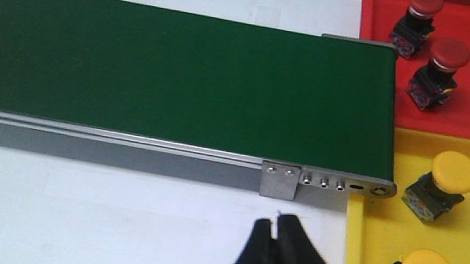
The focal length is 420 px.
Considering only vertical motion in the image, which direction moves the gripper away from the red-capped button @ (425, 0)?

down

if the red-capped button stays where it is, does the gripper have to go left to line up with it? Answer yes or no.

no

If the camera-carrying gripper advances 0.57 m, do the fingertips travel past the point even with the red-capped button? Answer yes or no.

yes

